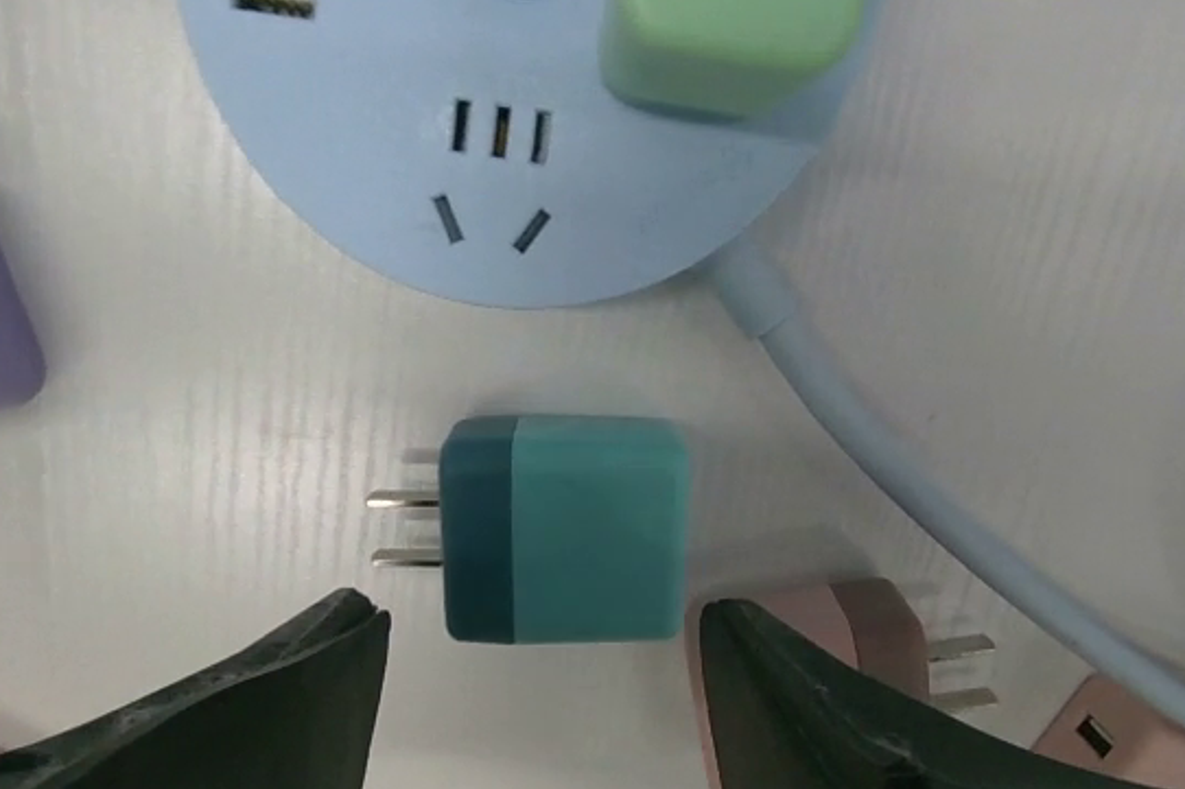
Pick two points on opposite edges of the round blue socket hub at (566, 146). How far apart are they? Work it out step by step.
Real size ≈ 9.0 cm
Edges: (243, 146), (814, 146)
Size in the image = 814 - 243 = 571 px
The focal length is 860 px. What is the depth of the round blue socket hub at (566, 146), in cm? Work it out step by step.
Depth = focal length · real size / size in the image = 860 · 9.0 / 571 = 13.6 cm
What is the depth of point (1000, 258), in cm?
16.5
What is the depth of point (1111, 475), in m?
0.177
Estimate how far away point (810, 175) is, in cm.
16.1
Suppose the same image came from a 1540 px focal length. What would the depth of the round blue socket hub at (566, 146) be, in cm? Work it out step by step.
Depth = focal length · real size / size in the image = 1540 · 9.0 / 571 = 24.3 cm
